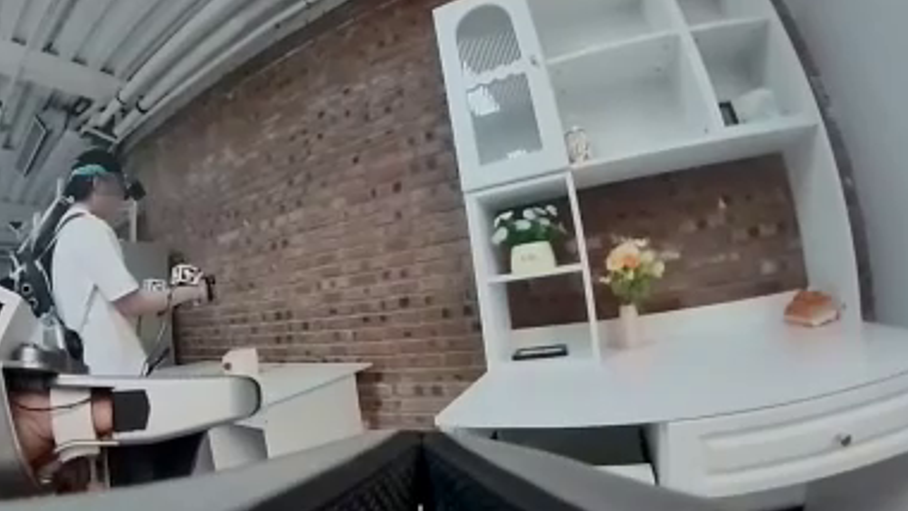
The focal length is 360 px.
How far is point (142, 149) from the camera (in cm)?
251.7
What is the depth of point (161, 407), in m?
0.15
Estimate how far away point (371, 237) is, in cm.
149.6
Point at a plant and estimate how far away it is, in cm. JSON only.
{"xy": [534, 225], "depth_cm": 96.2}
